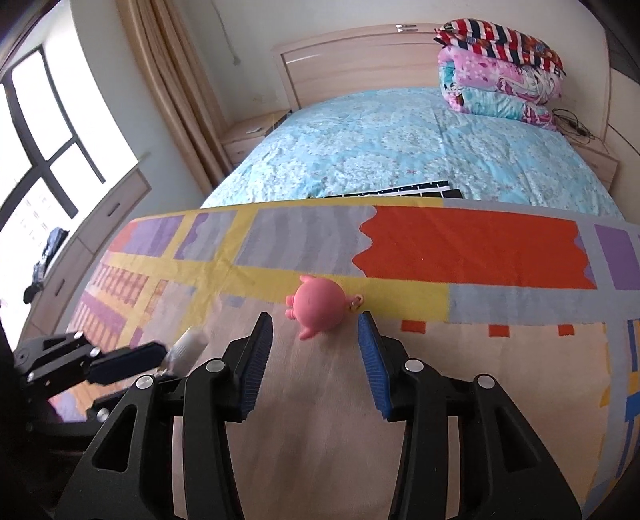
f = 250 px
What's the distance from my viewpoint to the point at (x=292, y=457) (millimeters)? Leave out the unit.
95
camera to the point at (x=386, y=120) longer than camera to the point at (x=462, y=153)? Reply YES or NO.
YES.
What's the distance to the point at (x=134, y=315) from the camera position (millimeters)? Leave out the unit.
190
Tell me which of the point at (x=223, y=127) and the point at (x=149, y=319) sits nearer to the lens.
point at (x=149, y=319)
